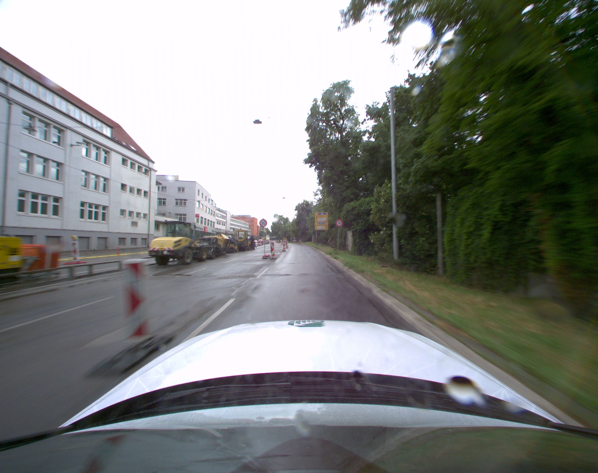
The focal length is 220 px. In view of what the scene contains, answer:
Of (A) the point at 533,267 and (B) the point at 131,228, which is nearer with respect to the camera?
(A) the point at 533,267

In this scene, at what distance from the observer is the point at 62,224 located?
24498 millimetres

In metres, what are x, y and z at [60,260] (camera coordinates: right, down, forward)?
(-10.04, 1.04, 9.27)

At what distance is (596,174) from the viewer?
4.59m

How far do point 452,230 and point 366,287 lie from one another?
623cm

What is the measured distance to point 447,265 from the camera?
33.6 feet

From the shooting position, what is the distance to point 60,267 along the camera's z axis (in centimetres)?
930

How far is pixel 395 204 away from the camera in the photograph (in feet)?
45.2

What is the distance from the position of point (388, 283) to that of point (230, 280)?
17.9 feet

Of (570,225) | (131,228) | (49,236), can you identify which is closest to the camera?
(570,225)

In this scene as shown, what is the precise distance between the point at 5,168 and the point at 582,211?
119 feet

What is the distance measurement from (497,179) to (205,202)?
74.8 metres

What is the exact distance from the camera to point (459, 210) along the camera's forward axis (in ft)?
31.8

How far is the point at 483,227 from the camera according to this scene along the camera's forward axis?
844 centimetres

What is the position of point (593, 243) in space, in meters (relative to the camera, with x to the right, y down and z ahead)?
(6.70, 0.20, 5.17)

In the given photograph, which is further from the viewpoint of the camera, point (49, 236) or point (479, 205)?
point (49, 236)

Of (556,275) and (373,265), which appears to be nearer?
(556,275)

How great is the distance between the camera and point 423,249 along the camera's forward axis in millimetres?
13000

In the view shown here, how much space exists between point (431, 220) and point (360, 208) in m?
4.95

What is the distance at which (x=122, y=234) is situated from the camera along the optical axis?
32.7 m

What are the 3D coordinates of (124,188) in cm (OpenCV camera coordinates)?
(-2661, -690, 3339)

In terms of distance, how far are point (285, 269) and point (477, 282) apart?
7920 millimetres

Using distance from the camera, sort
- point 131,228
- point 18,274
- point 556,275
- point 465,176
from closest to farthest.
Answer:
1. point 556,275
2. point 18,274
3. point 465,176
4. point 131,228
